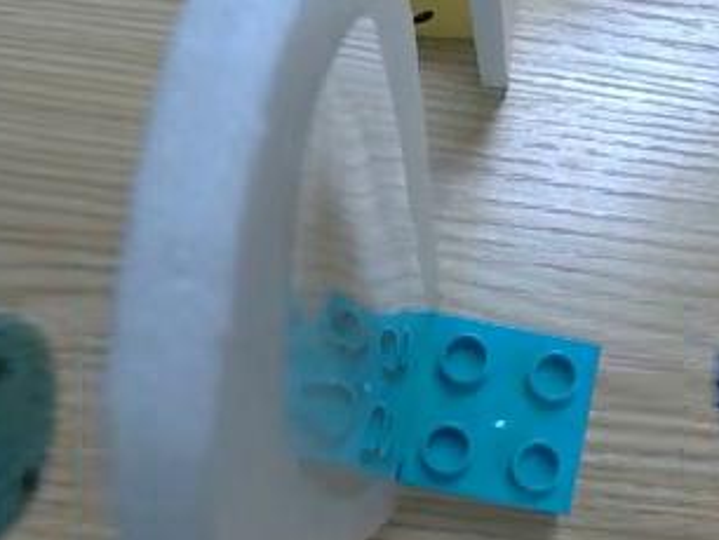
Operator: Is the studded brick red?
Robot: No, it's bright blue.
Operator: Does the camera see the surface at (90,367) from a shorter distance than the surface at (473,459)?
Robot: nope
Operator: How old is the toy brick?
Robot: I can't tell its age from a photo.
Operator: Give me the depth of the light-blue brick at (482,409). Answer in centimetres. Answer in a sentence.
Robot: The distance from the camera to the light-blue brick at (482,409) is 16.5 cm.
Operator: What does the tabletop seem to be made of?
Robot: Wood, or a wood-look surface
